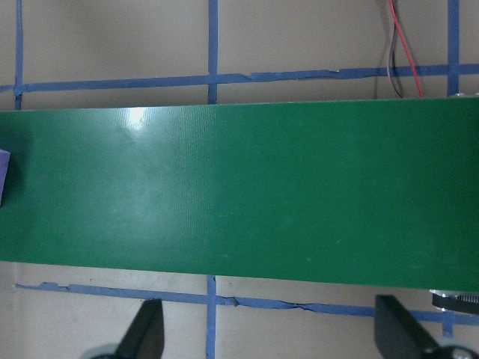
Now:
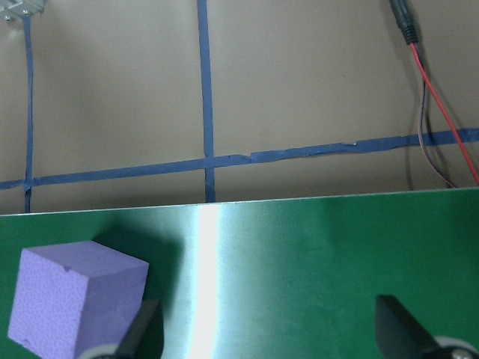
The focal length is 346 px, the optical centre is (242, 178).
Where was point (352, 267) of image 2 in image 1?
[340, 153]
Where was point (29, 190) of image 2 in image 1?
[20, 95]
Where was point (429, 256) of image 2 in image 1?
[393, 145]
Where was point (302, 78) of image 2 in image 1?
[300, 13]
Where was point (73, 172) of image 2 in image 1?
[71, 80]
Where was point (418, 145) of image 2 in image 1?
[384, 75]
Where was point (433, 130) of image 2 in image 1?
[397, 65]
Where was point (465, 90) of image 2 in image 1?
[422, 37]
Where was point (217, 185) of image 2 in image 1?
[219, 98]
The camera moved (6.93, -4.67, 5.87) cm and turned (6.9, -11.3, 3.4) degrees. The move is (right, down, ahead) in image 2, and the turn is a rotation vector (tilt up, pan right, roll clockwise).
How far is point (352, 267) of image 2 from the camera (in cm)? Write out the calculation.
In image 1: (340, 153)
Lens distortion: small
With the camera's turn undone = (340, 153) rotated by (-6.9, 11.3, -3.4) degrees = (418, 186)
Shift in y = 186 − 267 = -81 px
Pixels from centre = 186 − 178 = 8 px
Depth = (focal length × move down − pixels from centre × move ahead) ÷ shift = (346 × (-4.67) − 8 × 5.87) ÷ (-81) = (-1615.82 − 46.96) ÷ (-81) = -1662.78 ÷ (-81) = 20.5 cm
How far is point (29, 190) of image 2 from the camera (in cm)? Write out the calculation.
In image 1: (20, 95)
Lens distortion: small
With the camera's turn undone = (20, 95) rotated by (-6.9, 11.3, -3.4) degrees = (107, 154)
Shift in x = 107 − 29 = 78 px
Pixels from centre = 107 − 242 = -135 px
Depth = (focal length × move right − pixels from centre × move ahead) ÷ shift = (346 × 6.93 − (-135) × 5.87) ÷ 78 = (2397.78 − (-792.45)) ÷ 78 = 3190.23 ÷ 78 = 40.9 cm
